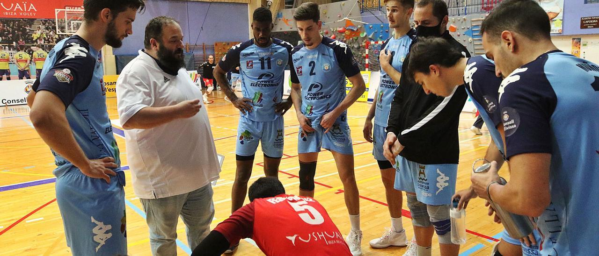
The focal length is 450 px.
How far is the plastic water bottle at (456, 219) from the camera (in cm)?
238.7
